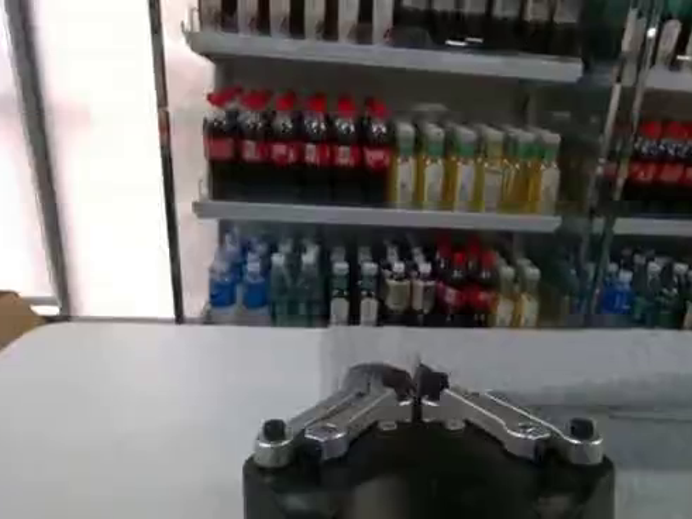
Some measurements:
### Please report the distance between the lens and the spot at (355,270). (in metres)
In camera coordinates, the spot at (355,270) has a depth of 1.23 m.

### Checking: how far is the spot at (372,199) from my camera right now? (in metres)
In this image, the depth of the spot at (372,199) is roughly 1.14 m.

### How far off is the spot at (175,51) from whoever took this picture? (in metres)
Along the camera's viewing axis, the spot at (175,51) is 0.98 m out.

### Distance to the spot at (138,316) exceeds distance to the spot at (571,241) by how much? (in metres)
The distance from the camera to the spot at (138,316) exceeds that to the spot at (571,241) by 0.80 m.

